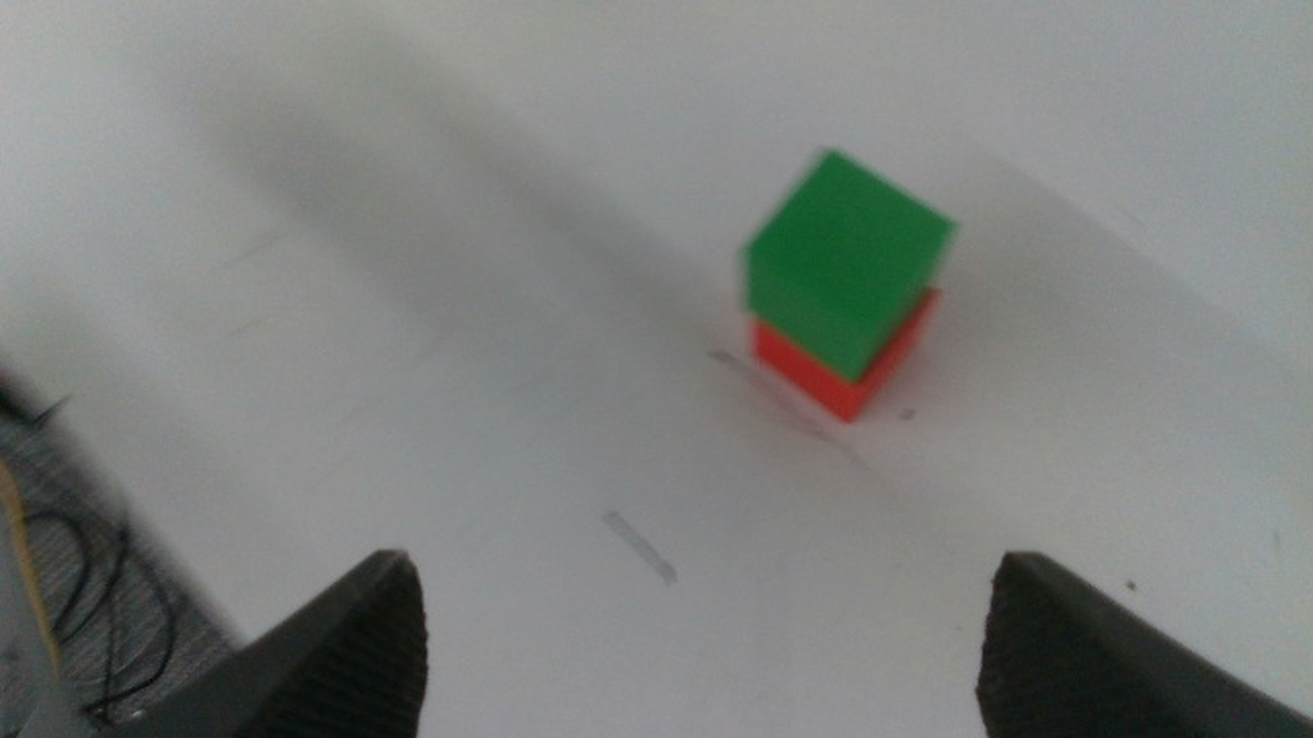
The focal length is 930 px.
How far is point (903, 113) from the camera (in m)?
0.46
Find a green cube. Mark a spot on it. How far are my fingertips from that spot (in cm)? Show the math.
Where the fingertips would meet: at (708, 614), depth ≈ 11.9 cm
Green cube: at (846, 253), depth ≈ 31.9 cm
Ahead = object depth - fingertip depth = 31.9 - 11.9 = 20.0 cm
Right of the fingertips ≈ 5.8 cm
Down from the fingertips ≈ -7.1 cm
Total distance = √(ahead² + right² + down²) = √(20.0² + 5.8² + (-7.1)²) = 22.0 cm
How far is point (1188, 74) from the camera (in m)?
0.45
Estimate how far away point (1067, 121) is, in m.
0.45
